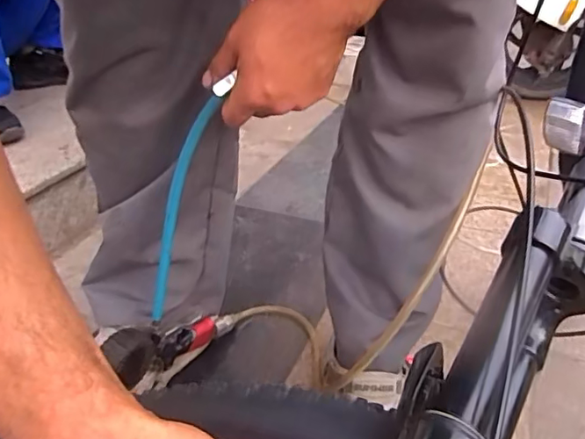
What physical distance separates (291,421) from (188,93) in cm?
34.4

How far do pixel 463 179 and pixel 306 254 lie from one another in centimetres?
49.4

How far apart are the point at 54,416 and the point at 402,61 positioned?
370 mm

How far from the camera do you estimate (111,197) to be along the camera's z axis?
61.2 centimetres

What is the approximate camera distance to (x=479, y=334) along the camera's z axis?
0.337m

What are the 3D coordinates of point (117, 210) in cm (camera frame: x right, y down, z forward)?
(-19.5, -1.0, 60.7)

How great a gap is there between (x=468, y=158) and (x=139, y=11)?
32.1 centimetres

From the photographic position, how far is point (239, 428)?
37.8cm

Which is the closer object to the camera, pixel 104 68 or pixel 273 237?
pixel 104 68

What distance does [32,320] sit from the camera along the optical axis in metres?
0.249

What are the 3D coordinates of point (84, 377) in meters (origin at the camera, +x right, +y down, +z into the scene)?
(-0.098, 0.074, 0.258)

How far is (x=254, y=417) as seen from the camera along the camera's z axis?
1.249 feet

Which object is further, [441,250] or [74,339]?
[441,250]

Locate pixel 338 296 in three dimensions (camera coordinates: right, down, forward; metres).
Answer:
(0.052, 0.086, 0.613)

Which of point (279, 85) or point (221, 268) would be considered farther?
point (221, 268)

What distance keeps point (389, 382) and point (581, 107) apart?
12.88 inches

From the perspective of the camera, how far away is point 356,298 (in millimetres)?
596

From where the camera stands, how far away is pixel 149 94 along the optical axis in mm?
530

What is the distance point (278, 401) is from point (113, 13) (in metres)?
0.342

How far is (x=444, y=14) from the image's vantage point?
422 mm

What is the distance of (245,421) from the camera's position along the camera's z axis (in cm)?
38.0

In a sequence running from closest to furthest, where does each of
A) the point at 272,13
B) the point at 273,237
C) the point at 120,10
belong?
1. the point at 272,13
2. the point at 120,10
3. the point at 273,237

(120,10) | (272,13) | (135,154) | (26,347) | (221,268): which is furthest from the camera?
(221,268)
